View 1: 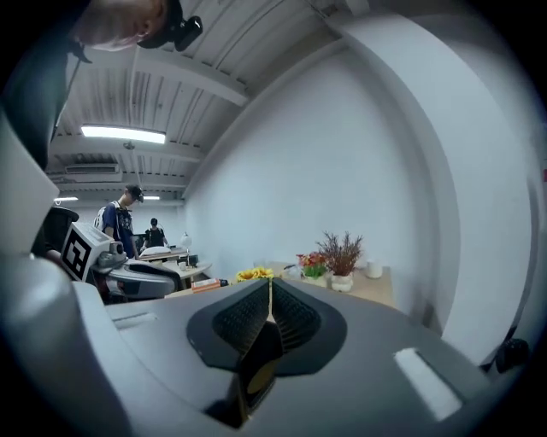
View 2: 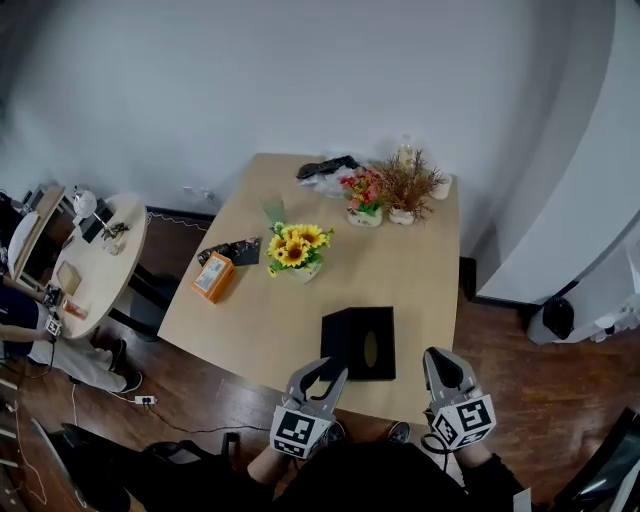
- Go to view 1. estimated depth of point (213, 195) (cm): 198
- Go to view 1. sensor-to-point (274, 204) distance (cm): 118
